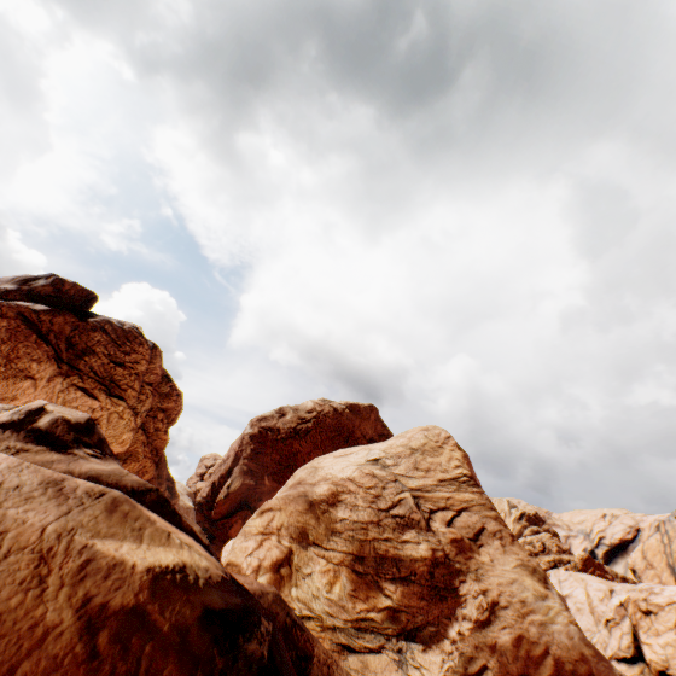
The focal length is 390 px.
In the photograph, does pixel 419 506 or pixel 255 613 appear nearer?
pixel 255 613

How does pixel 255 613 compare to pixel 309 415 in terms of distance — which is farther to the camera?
pixel 309 415

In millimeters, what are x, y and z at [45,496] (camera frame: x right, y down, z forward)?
(-2640, 1445, 3333)

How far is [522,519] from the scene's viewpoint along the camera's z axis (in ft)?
251

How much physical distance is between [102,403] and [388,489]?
2179cm

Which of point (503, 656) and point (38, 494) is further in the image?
point (503, 656)

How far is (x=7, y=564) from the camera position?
2.69 m

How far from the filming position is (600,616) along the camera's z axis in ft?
166

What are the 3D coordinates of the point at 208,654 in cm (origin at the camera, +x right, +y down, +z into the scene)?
(-94, 229, 268)

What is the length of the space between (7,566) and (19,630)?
499 mm

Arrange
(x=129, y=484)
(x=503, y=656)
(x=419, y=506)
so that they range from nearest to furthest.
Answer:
1. (x=129, y=484)
2. (x=503, y=656)
3. (x=419, y=506)

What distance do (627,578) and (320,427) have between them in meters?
65.5

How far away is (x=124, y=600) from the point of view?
9.05 ft

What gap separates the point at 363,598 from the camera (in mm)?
24325

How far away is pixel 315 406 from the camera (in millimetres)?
57544

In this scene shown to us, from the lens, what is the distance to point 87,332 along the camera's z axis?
88.7 ft

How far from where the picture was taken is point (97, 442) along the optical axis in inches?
299

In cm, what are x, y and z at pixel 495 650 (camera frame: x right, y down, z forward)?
(887, 1778, 2186)

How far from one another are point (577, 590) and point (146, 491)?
7075 cm

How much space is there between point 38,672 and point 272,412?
2179 inches

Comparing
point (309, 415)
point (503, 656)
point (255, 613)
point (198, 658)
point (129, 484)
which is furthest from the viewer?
point (309, 415)

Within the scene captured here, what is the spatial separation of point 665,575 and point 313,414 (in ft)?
243

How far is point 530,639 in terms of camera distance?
2202 centimetres
